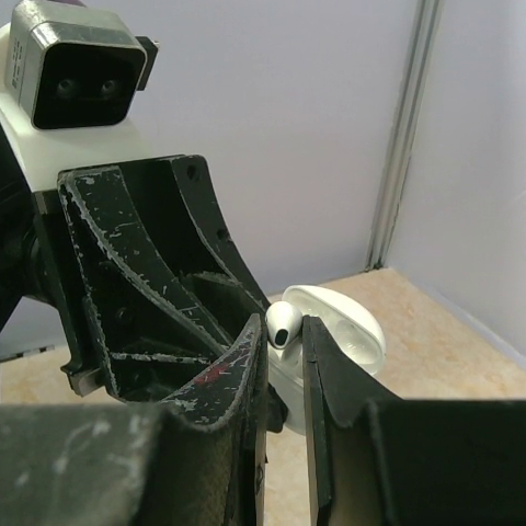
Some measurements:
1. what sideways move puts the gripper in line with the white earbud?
left 0.2 centimetres
